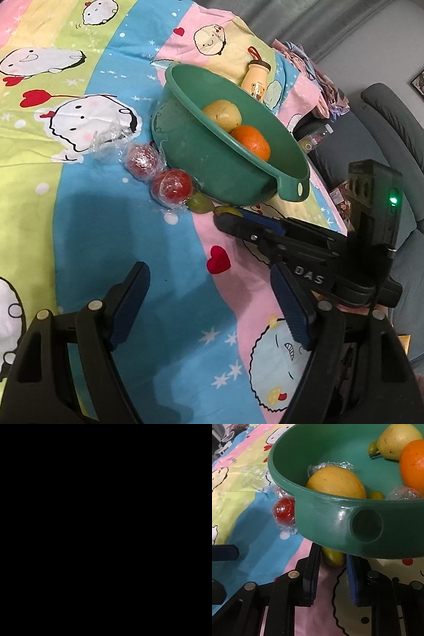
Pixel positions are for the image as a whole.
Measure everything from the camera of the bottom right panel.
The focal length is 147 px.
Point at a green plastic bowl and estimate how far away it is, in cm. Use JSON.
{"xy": [416, 527], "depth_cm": 4.6}
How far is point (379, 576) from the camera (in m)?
0.076
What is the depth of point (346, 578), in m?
0.108
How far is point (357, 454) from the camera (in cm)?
20.8
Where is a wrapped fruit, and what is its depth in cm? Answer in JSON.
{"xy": [406, 494], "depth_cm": 11.2}
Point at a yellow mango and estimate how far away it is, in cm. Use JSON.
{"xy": [335, 483], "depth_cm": 11.2}
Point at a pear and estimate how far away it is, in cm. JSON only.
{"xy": [399, 440], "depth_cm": 14.7}
